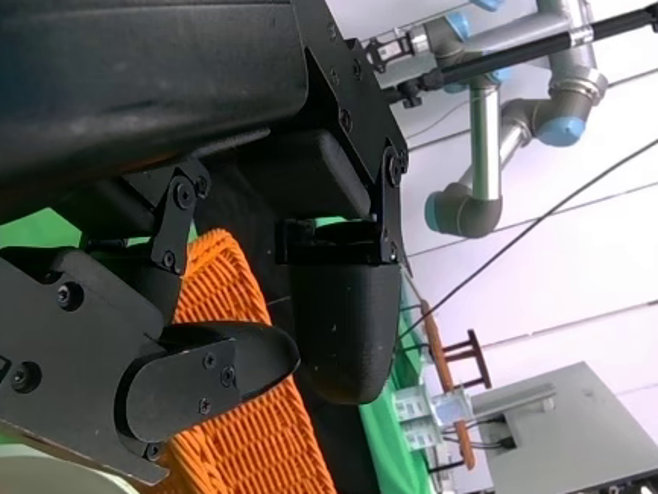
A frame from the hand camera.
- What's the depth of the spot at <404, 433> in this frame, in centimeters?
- 99.0 cm
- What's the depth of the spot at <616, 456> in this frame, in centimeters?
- 125.7 cm
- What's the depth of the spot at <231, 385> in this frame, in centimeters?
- 12.1 cm
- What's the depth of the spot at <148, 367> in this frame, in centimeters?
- 9.9 cm
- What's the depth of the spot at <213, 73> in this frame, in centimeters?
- 7.8 cm
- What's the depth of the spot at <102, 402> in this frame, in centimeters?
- 9.4 cm
